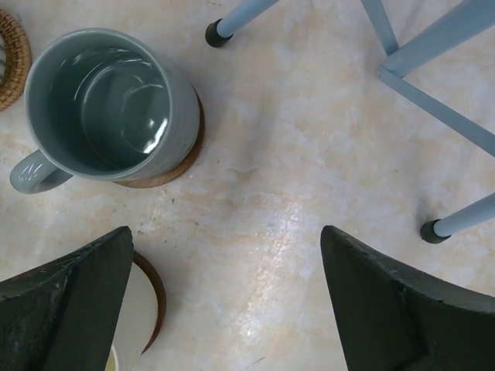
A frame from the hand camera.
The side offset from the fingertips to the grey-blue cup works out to 9 cm left.
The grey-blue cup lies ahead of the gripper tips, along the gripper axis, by 13 cm.
